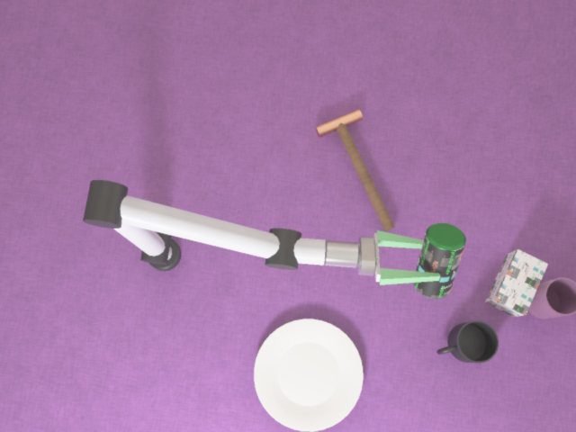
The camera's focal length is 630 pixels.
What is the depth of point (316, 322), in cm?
136.4
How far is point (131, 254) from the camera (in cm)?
142.2
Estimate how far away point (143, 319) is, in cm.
139.0
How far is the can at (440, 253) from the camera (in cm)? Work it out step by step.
True size ~ 13.0 cm
Edges: (428, 296), (449, 224)
Size in pixels = sqrt((449 - 428)**2 + (296 - 224)**2) = 75 px
Depth = focal length * true size / size in pixels = 630 * 13.0 / 75 = 109.2 cm
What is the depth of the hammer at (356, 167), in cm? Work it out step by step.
True size ~ 25.8 cm
Edges: (336, 117), (379, 220)
Size in pixels = sqrt((379 - 336)**2 + (220 - 117)**2) = 112 px
Depth = focal length * true size / size in pixels = 630 * 25.8 / 112 = 145.1 cm
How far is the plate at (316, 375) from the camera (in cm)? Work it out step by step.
True size ~ 22.9 cm
Edges: (254, 375), (362, 375)
Size in pixels = 362 - 254 = 108 px
Depth = focal length * true size / size in pixels = 630 * 22.9 / 108 = 133.6 cm
